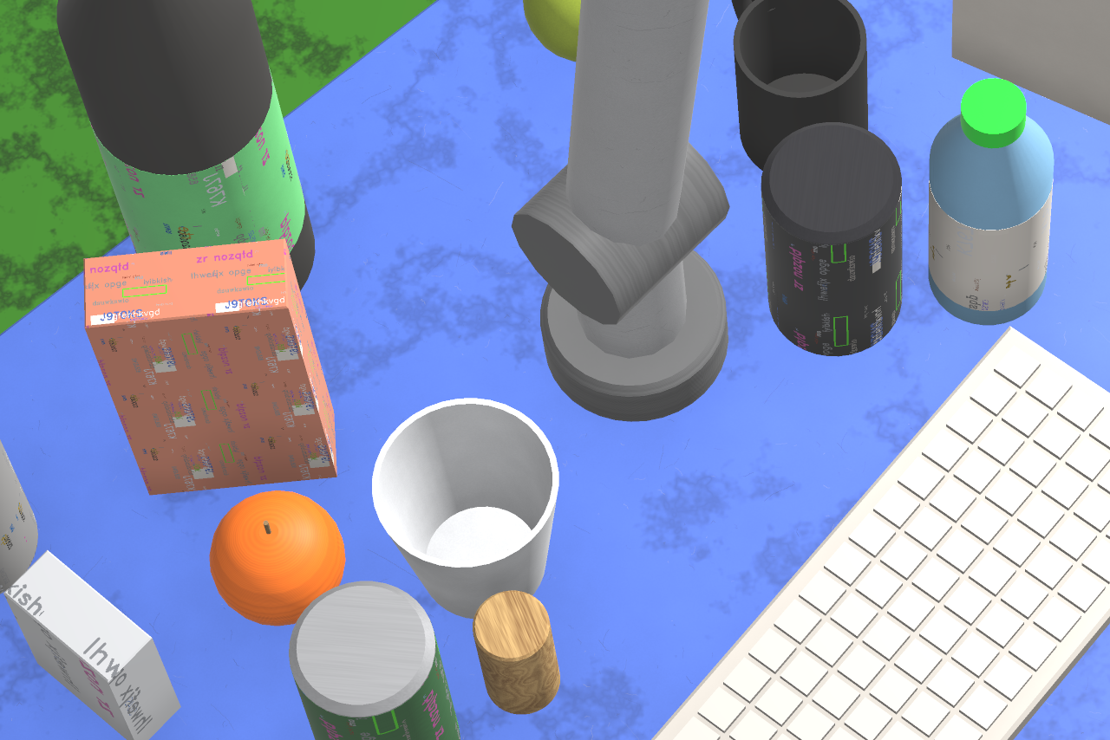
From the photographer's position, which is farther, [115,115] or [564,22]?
[564,22]

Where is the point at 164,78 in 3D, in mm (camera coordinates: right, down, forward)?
(-175, -131, 1806)

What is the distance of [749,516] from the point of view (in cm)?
194.5

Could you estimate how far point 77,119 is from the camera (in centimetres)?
316.3

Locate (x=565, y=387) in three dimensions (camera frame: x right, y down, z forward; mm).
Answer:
(5, 9, 1971)

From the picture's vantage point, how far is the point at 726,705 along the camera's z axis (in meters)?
1.883

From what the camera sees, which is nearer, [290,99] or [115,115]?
[115,115]

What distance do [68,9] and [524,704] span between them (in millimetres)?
389

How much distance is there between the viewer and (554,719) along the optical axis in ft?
6.249

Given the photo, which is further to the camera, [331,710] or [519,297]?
[519,297]

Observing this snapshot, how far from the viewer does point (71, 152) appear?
3.149m

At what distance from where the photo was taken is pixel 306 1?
3197mm

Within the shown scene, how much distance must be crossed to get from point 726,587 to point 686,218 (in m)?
0.189

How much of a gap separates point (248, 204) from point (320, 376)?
0.294ft

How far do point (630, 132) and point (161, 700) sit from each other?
378mm

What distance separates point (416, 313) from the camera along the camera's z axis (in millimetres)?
2011

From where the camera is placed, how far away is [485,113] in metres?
2.061
